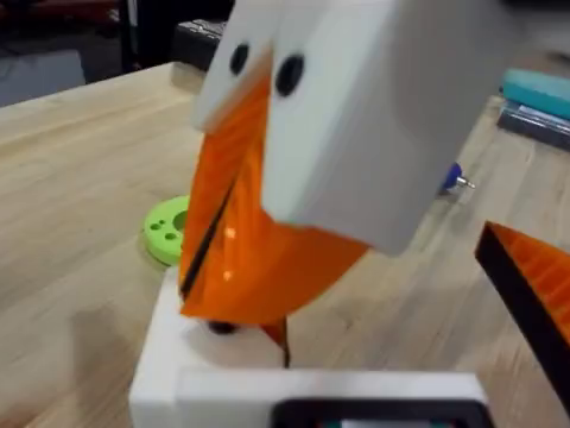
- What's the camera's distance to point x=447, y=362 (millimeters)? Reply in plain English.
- The camera sees point x=447, y=362 at a depth of 345 millimeters.
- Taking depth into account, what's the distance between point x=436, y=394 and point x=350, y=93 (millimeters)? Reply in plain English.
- distance from point x=436, y=394 to point x=350, y=93 is roughly 65 millimeters
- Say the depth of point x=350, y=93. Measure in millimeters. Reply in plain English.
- Along the camera's viewing axis, point x=350, y=93 is 86 millimeters out.
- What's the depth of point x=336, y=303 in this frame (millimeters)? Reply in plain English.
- Relative to the camera, point x=336, y=303 sits at a depth of 376 millimeters.
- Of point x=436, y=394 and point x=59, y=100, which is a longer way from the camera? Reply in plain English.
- In terms of distance to the camera, between point x=436, y=394 and point x=59, y=100 the larger belongs to point x=59, y=100.
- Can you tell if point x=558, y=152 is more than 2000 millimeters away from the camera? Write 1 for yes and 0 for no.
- 0
